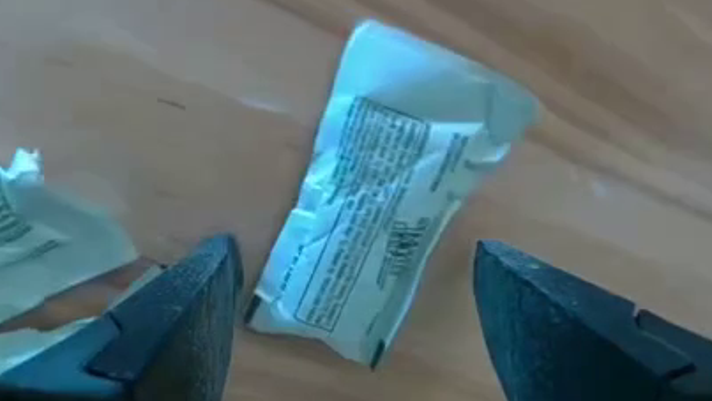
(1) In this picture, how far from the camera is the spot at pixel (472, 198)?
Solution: 4.3 inches
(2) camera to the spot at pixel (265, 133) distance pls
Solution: 3.9 inches
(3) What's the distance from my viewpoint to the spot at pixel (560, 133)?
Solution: 4.2 inches
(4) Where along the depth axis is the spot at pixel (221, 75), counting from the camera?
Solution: 3.7 inches
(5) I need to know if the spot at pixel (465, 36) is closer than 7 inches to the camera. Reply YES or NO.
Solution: YES
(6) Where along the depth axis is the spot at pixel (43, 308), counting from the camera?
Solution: 4.1 inches
